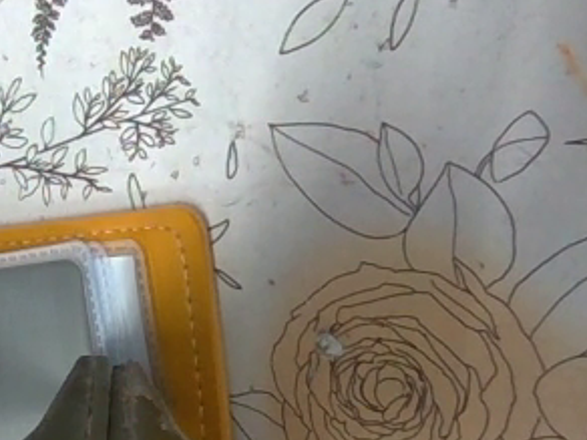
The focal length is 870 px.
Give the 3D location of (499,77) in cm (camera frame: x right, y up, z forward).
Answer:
(2.7, 1.9, 12.8)

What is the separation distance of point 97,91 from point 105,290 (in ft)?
0.114

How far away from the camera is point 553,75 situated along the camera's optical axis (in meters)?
0.126

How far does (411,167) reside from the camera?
0.133m

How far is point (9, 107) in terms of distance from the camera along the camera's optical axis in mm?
156

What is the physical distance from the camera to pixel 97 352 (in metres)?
0.147

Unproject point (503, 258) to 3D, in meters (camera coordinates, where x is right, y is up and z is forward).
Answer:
(0.028, -0.006, 0.129)

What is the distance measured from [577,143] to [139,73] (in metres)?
0.068

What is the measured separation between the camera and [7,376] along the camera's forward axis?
6.09 inches

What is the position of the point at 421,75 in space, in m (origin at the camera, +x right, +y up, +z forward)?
(0.017, 0.020, 0.131)

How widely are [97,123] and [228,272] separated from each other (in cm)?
3.5

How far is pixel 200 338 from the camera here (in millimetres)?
145

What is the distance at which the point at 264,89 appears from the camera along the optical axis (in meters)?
0.139

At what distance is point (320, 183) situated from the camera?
0.137 metres

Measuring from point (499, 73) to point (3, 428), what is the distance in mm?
105

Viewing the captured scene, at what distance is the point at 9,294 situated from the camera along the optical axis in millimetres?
153

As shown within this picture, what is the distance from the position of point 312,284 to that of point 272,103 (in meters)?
0.029

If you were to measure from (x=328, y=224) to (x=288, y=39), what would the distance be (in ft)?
0.095
